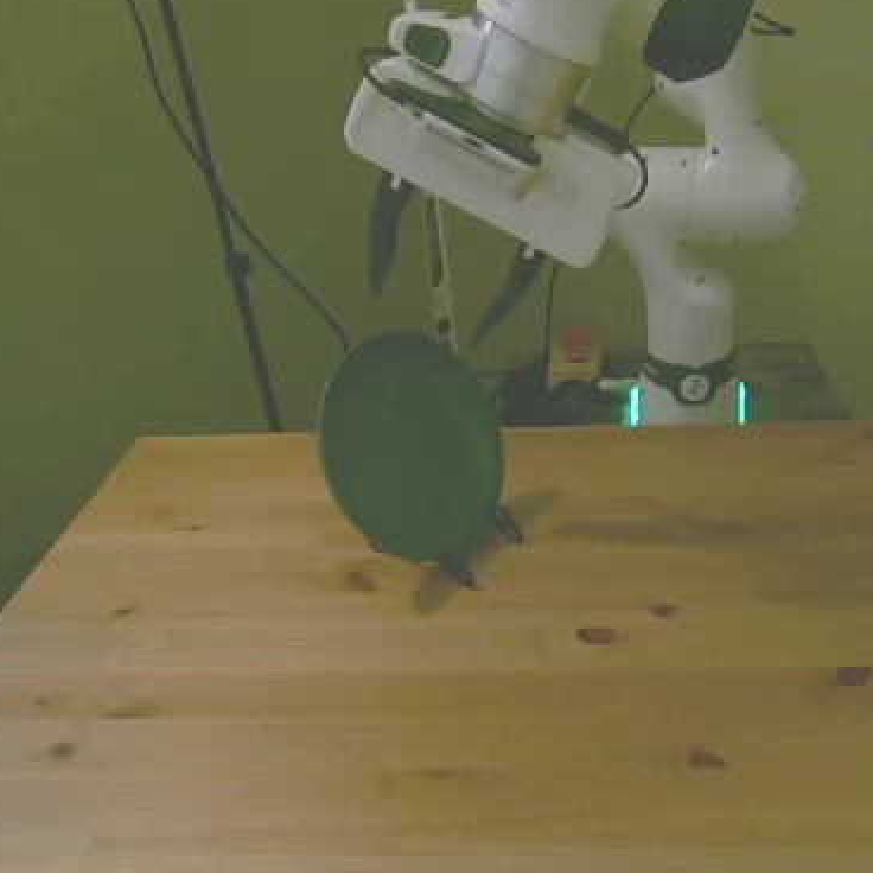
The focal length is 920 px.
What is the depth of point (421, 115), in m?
0.63
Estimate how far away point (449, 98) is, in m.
0.61
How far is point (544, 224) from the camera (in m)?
0.65
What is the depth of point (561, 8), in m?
0.56
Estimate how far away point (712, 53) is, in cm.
64.1
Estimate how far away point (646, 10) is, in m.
0.62
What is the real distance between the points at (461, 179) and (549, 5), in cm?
13.0
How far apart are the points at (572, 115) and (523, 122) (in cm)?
4.1
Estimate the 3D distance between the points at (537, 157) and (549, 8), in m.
0.10
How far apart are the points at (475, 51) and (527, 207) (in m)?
0.11
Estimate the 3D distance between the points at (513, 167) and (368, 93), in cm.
10.8
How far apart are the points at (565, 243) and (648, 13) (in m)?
0.16
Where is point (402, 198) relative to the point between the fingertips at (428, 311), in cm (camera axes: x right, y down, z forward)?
-1.2, -7.2, -5.4
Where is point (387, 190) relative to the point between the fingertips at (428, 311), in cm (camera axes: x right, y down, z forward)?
-2.2, -7.7, -5.4
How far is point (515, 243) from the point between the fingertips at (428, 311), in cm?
9.7
